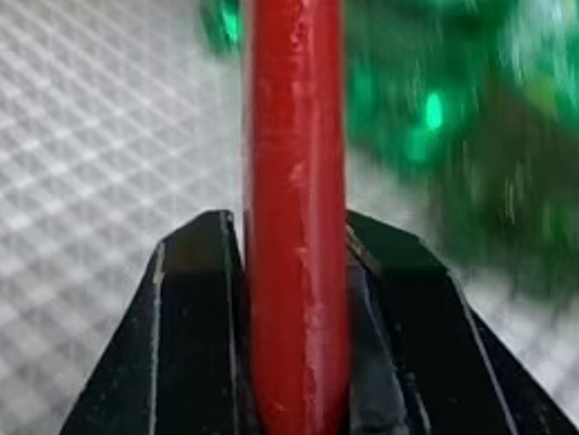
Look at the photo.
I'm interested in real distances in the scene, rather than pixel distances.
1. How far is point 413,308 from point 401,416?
Between point 413,308 and point 401,416, the distance is 1.1 centimeters.
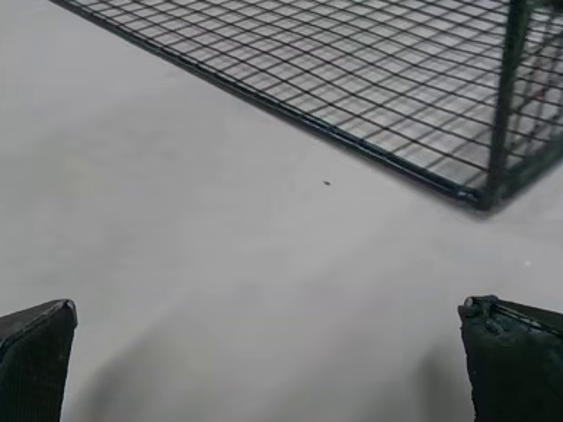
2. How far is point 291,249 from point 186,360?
Between point 291,249 and point 186,360, the distance is 4.3 centimeters.
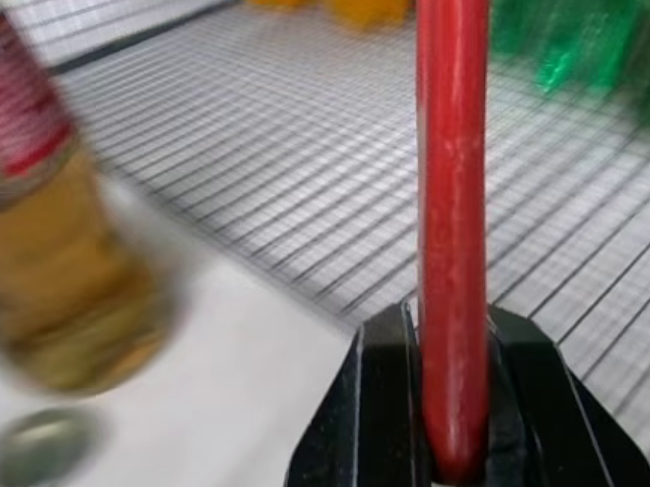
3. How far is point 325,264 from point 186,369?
Between point 325,264 and point 186,369, the distance is 6.1 centimeters.
